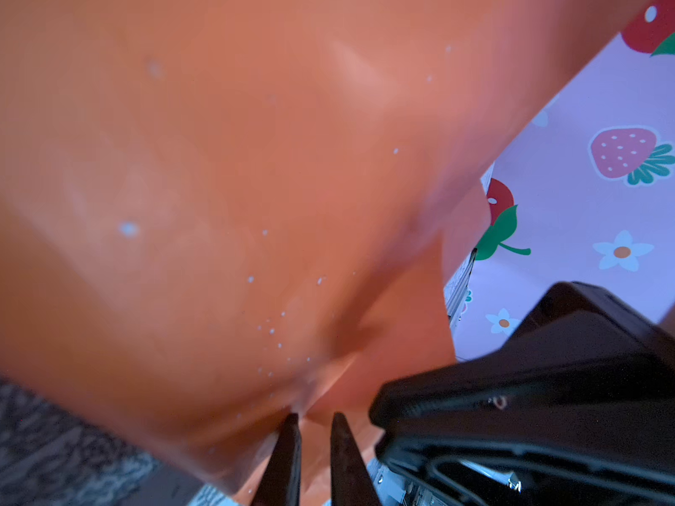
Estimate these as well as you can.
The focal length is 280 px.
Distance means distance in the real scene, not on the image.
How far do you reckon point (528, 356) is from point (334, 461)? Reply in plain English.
About 2.5 inches, straight-line.

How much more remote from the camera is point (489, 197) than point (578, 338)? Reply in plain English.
Just about 18.4 inches.

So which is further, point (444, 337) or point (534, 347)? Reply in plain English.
The farther one is point (444, 337).

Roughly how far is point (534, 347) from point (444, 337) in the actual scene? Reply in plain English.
It comes to 1.4 inches.

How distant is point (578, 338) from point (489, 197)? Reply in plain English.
20.7 inches

